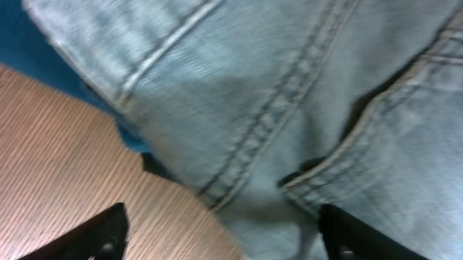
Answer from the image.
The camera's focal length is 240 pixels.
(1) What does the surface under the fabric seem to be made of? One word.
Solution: Wood
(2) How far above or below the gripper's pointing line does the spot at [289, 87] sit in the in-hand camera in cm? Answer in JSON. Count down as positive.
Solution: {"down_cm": -5.1}
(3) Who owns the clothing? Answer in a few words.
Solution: Can't tell from the photo.
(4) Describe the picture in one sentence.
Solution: A close-up shows faded blue denim with stitched seams lying on a brown wood-look surface, with darker blue fabric at the upper left and dark gripper tips at the bottom edge.
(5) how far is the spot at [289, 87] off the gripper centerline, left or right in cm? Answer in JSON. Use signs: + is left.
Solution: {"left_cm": -2.0}
